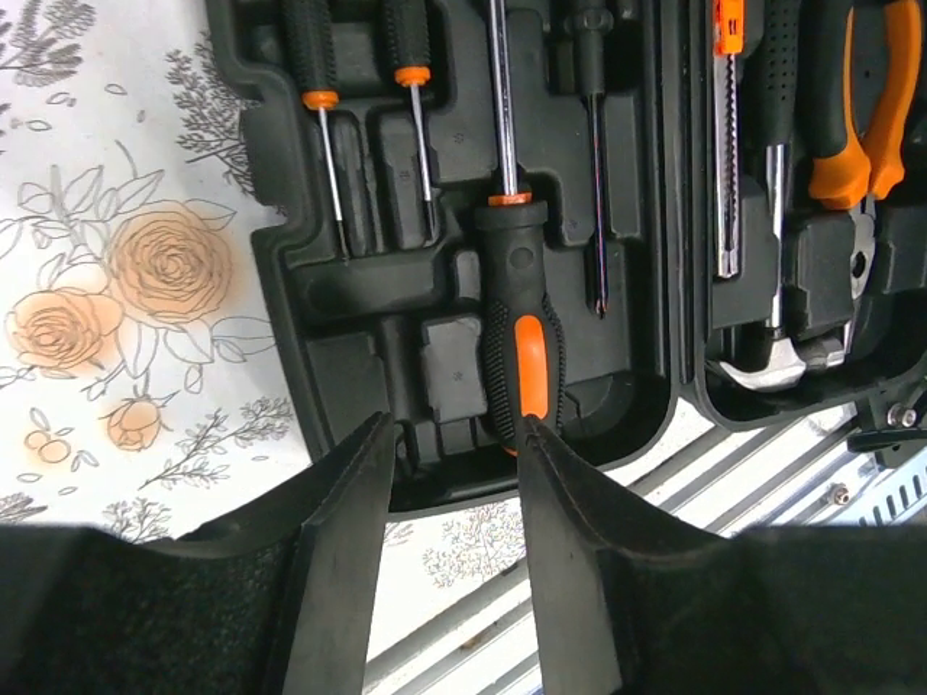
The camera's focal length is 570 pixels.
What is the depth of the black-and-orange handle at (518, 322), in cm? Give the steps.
Actual size ≈ 2.7 cm
Opposite edges: (484, 324), (559, 321)
Size in pixels = sqrt((559 - 484)^2 + (324 - 321)^2) = 75 px
Distance from the camera = focal length * actual size / size in pixels = 570 * 2.7 / 75 = 20.5 cm
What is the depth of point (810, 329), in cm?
24.7
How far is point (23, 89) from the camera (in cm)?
16.6
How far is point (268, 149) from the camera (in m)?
0.159
